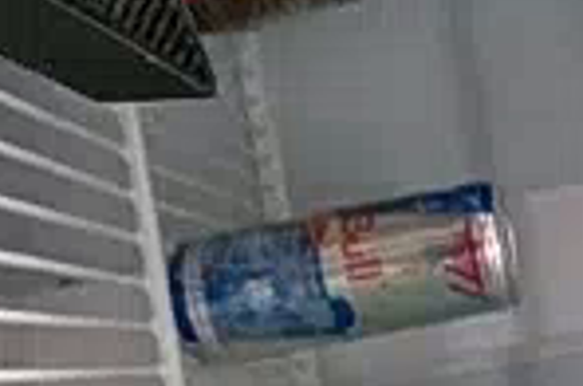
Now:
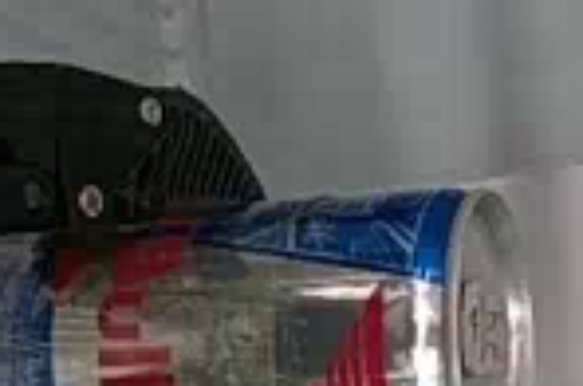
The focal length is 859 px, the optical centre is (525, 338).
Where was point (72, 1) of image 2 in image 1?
[212, 97]
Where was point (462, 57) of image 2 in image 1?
[453, 122]
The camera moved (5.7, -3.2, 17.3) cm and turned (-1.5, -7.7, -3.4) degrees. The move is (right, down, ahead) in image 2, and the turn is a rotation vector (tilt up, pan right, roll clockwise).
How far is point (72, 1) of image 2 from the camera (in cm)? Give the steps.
Match in image 1: (212, 97)
Lens distortion: small
Without the rotation = (212, 97) rotated by (1.5, 7.7, 3.4) degrees = (350, 68)
Disparity in x = 350 - 72 = 278 px
Pixels from centre = 350 - 525 = -175 px
Depth = (focal length * move right - pixels from centre * move ahead) / disparity = (859 * 5.7 - (-175) * 17.3) / 278 = (4896.3 - (-3027.5)) / 278 = 7923.8 / 278 = 28.5 cm
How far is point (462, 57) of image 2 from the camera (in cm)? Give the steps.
Match in image 1: (453, 122)
Lens distortion: small
Without the rotation = (453, 122) rotated by (1.5, 7.7, 3.4) degrees = (582, 98)
Disparity in x = 582 - 462 = 120 px
Pixels from centre = 582 - 525 = 57 px
Depth = (focal length * move right - pixels from centre * move ahead) / disparity = (859 * 5.7 - 57 * 17.3) / 120 = (4896.3 - 986.1) / 120 = 3910.2 / 120 = 32.6 cm
